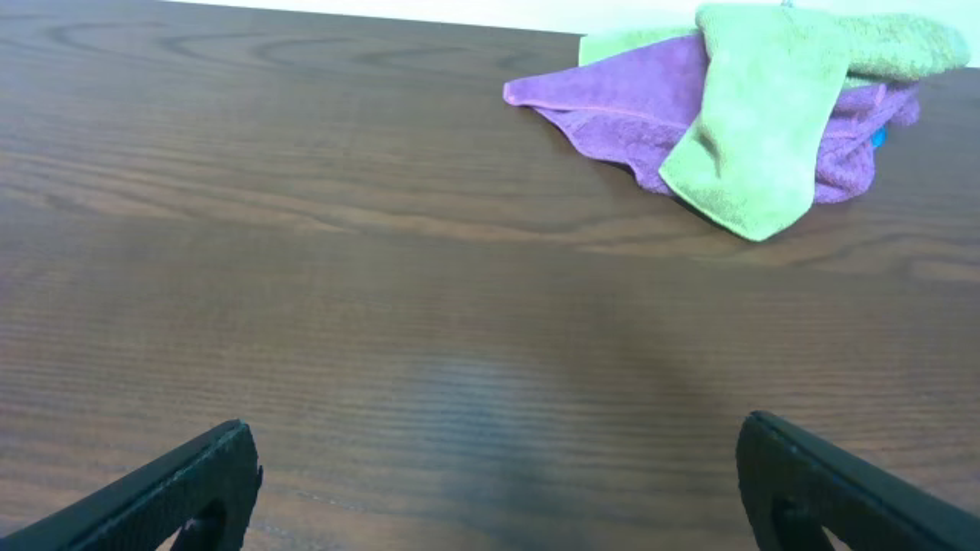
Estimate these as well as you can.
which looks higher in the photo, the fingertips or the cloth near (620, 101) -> The cloth near (620, 101)
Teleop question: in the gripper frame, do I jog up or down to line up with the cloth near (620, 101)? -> Up
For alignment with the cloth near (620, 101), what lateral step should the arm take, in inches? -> Right: 4.1 in
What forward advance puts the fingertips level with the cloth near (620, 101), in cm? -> 33.8 cm
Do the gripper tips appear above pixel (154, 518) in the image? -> Yes
